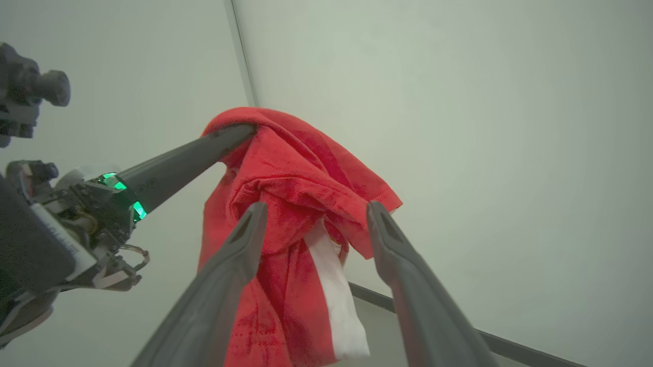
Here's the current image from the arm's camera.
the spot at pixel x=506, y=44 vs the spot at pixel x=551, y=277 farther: spot at pixel x=551, y=277
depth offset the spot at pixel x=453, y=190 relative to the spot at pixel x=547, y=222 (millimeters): 98
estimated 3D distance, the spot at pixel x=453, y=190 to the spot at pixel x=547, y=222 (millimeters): 171
